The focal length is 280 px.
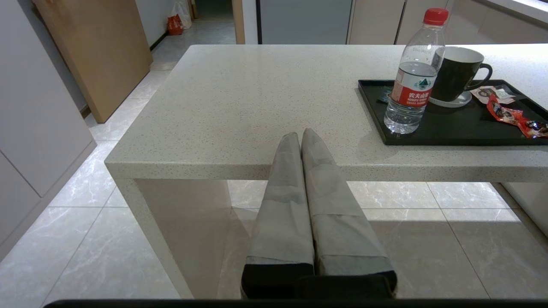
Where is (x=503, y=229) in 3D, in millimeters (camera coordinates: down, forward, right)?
(349, 1380, 1128)

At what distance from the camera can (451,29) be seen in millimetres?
1980

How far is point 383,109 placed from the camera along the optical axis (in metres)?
0.610

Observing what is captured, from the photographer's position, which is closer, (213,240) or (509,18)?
(213,240)

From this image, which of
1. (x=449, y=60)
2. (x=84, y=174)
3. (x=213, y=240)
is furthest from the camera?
(x=84, y=174)

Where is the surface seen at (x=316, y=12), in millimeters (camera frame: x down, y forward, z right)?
(-1019, 1931, 279)

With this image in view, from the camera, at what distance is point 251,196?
1552mm

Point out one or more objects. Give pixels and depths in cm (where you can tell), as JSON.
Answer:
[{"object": "clear water bottle", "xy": [414, 73]}, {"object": "black kettle tray", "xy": [453, 137], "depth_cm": 52.9}]

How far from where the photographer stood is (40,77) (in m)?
1.452

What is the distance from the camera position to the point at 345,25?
1.993 meters

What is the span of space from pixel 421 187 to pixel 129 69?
258.9 centimetres

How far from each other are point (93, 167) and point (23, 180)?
0.377 m

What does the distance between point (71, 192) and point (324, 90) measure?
5.270ft

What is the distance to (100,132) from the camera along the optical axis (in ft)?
6.696

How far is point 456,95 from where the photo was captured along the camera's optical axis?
0.612m

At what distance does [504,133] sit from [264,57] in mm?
624

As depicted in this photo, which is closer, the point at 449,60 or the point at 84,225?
the point at 449,60

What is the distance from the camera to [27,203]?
4.547 ft
